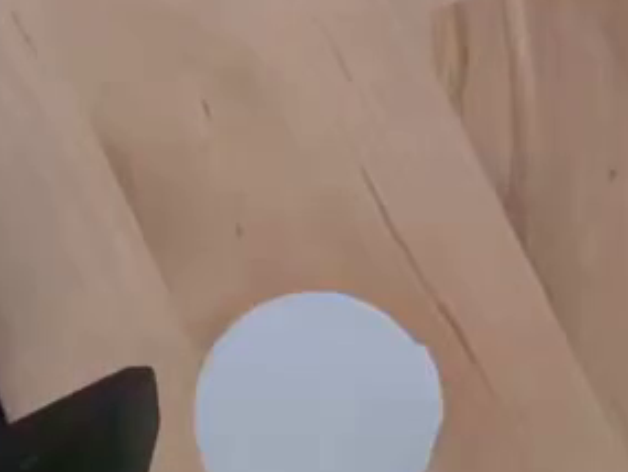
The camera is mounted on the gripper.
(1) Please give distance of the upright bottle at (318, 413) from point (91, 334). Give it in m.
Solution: 0.096 metres
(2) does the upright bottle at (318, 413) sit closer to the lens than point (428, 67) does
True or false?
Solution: true
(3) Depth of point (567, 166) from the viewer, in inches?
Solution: 7.6 inches
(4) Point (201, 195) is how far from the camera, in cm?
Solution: 20.1 centimetres
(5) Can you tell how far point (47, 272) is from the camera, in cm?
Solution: 20.3 centimetres
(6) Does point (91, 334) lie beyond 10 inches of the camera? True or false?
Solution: false
